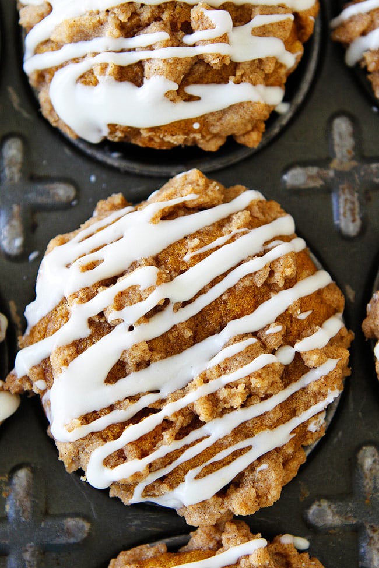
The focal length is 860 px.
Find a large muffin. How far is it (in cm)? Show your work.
Position in the image: (185, 348)
Edges: (158, 190), (211, 522)
Apparent span = sqrt((211 - 158)^2 + (522 - 190)^2) = 336 px
Real span ≈ 8.3 cm
Depth = focal length * real span / apparent span = 860 * 8.3 / 336 = 21.2 cm
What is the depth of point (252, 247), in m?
0.214
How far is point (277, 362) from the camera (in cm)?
20.9
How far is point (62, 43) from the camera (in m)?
0.220
